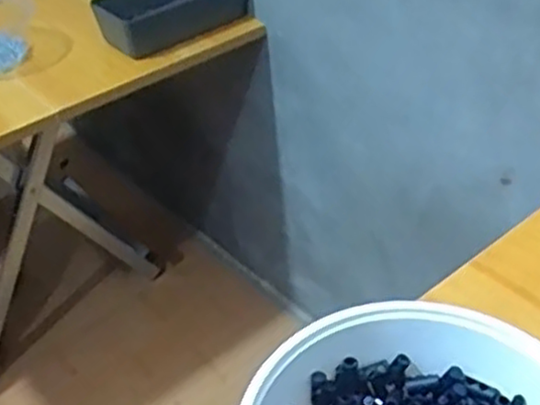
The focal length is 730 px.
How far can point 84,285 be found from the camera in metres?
1.29

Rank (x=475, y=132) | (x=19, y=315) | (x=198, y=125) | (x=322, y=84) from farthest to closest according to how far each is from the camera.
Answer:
(x=198, y=125) > (x=19, y=315) > (x=322, y=84) > (x=475, y=132)

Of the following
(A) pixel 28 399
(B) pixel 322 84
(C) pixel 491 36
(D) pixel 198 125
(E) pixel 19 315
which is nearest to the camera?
(C) pixel 491 36

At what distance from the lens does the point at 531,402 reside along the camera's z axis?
372 mm

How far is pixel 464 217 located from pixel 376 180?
0.14m

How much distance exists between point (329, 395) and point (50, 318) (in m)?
0.94

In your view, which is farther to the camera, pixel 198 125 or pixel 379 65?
pixel 198 125

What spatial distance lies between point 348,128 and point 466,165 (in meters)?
0.18

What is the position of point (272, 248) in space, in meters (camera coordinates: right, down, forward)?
(0.004, 0.075, 1.179)

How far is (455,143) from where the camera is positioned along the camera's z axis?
75.8 cm

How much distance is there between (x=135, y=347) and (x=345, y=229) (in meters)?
0.42

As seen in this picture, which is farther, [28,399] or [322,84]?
[28,399]

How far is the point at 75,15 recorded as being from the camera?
1101 mm

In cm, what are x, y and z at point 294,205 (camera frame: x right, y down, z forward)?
(3.6, 0.4, 107.4)

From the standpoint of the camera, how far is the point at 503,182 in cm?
73.2

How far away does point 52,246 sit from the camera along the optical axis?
1304 millimetres

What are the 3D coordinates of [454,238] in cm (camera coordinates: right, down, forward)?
(20.8, 4.0, 82.3)

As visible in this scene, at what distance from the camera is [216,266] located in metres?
1.28

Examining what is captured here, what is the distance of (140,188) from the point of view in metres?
1.49

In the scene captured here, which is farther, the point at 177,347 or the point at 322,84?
the point at 177,347

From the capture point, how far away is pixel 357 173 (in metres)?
0.93

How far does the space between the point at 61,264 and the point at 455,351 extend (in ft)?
3.35

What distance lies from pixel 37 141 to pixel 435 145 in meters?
0.52
